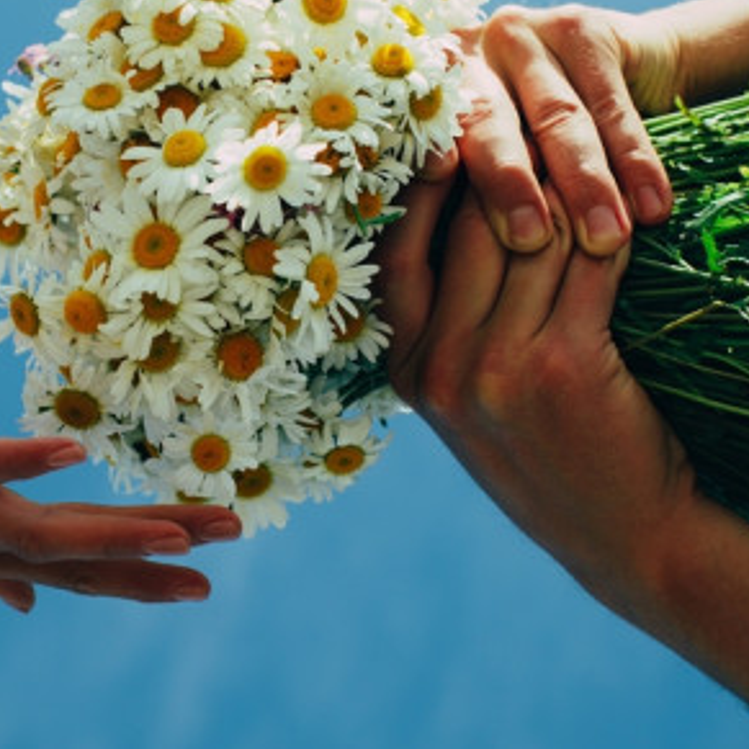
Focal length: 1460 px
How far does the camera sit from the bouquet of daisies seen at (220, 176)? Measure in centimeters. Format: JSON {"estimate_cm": 47}
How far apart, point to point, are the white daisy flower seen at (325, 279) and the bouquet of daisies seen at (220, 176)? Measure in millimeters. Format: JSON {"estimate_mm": 48}
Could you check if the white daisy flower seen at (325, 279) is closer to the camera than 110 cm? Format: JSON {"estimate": true}
